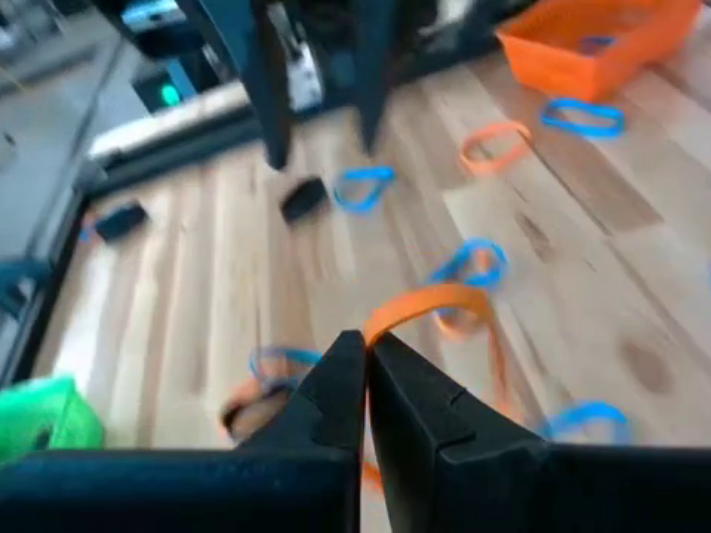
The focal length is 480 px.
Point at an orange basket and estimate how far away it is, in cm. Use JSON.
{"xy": [645, 27], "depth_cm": 39.8}
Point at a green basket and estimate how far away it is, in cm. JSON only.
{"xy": [33, 416], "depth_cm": 36.6}
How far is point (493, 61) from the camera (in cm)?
53.2
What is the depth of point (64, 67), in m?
4.276
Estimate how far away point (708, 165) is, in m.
0.350
